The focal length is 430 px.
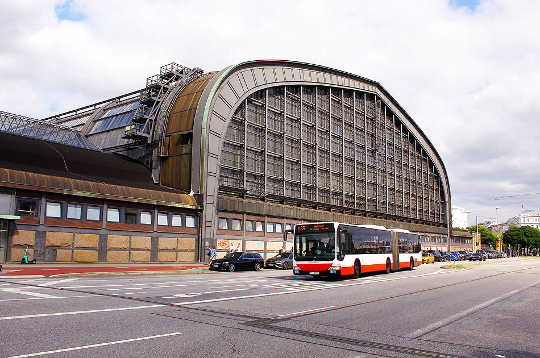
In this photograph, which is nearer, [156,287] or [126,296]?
[126,296]

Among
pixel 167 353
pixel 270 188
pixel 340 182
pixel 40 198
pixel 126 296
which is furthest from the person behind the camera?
pixel 340 182

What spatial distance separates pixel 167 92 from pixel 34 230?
2473 centimetres

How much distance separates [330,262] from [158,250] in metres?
20.0

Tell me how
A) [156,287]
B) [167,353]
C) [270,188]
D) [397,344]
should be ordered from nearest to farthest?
1. [167,353]
2. [397,344]
3. [156,287]
4. [270,188]

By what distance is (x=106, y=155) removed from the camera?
45.4 meters

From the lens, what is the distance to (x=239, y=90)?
48594 millimetres

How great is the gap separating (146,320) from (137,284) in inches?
382

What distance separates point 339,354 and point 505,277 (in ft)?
90.1

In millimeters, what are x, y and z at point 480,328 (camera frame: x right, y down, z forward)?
(4980, 3542, 10055)

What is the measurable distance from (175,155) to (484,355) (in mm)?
40162

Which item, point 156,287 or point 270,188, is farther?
point 270,188

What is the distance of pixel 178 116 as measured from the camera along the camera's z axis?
151ft

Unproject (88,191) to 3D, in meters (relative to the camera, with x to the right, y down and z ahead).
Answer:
(-14.02, 0.99, 32.94)

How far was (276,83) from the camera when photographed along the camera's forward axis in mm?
54531

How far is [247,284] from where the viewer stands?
19734 mm

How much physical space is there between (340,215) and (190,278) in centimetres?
4052

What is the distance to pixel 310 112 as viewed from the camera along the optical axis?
61.3m

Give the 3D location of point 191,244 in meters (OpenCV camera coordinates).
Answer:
(-7.58, 6.27, 40.97)

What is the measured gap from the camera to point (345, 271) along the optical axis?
2378cm

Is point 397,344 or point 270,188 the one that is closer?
point 397,344

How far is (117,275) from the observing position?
2453 cm

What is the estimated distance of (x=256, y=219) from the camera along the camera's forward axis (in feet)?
159
